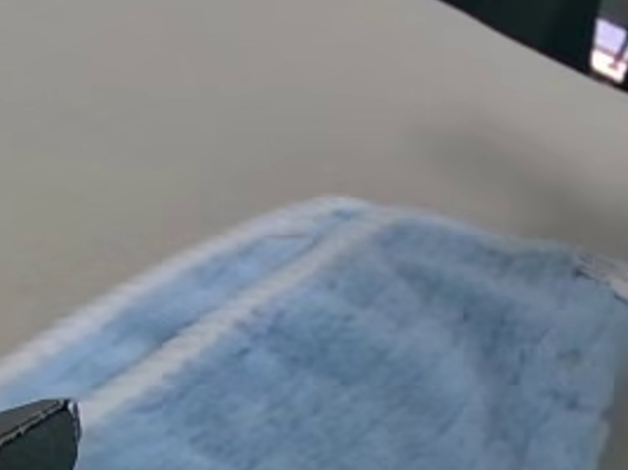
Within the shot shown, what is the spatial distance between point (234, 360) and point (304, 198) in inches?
4.14

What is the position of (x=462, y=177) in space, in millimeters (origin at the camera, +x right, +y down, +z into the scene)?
(60, -23, 388)

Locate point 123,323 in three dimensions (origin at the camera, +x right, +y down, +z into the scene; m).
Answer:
(-0.046, 0.021, 0.221)

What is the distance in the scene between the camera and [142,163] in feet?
0.987

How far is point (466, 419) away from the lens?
0.239 m

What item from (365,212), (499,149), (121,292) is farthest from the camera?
(499,149)

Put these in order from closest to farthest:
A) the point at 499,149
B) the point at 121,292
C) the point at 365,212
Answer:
the point at 121,292 → the point at 365,212 → the point at 499,149

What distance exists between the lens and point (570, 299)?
31.4cm

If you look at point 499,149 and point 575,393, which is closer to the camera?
point 575,393

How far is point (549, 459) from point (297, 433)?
2.85 inches

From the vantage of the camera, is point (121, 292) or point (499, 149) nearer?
point (121, 292)

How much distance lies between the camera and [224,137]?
1.110 ft

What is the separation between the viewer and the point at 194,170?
12.12 inches

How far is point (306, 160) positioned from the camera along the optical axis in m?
0.346

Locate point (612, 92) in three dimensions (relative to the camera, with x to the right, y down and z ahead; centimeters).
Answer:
(19.2, -9.1, 61.3)

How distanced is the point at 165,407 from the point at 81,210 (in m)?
0.086

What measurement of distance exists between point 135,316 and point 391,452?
0.230 feet

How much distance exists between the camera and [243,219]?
290mm

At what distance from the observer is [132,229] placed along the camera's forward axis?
26.5 cm

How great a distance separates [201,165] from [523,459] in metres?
0.145

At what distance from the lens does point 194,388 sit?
20.8 cm

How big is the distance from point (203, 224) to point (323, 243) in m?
0.038
